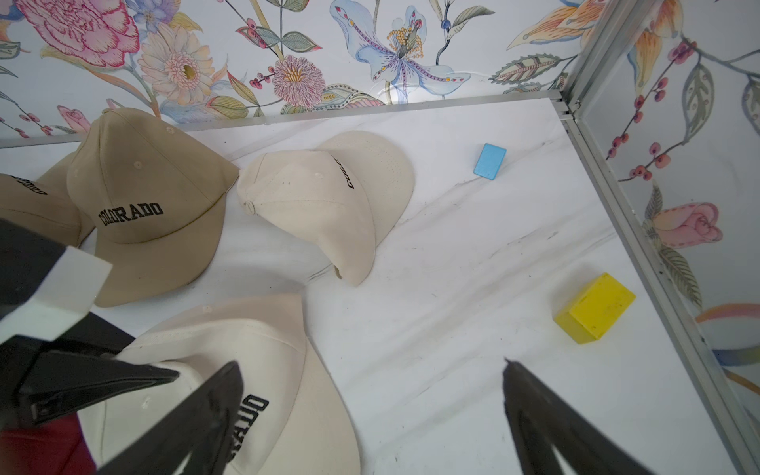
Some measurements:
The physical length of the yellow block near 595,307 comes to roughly 6.6 centimeters.
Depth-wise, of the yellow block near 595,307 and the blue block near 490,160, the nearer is the yellow block.
